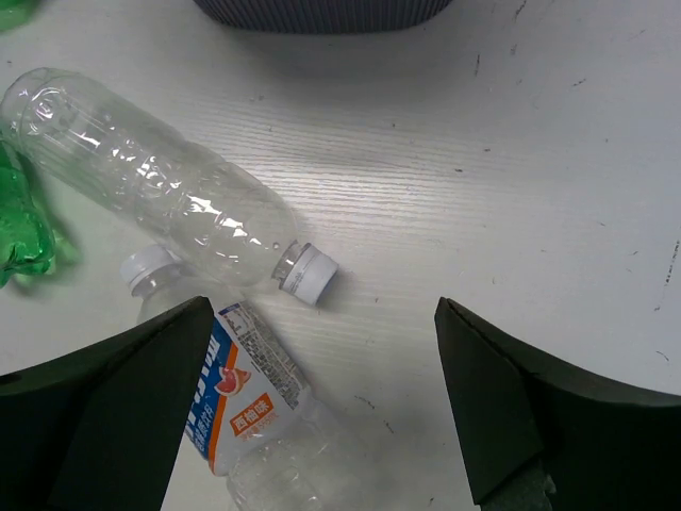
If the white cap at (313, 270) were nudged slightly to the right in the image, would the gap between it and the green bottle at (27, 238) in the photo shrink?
no
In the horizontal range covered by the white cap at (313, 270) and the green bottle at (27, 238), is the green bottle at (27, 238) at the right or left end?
left
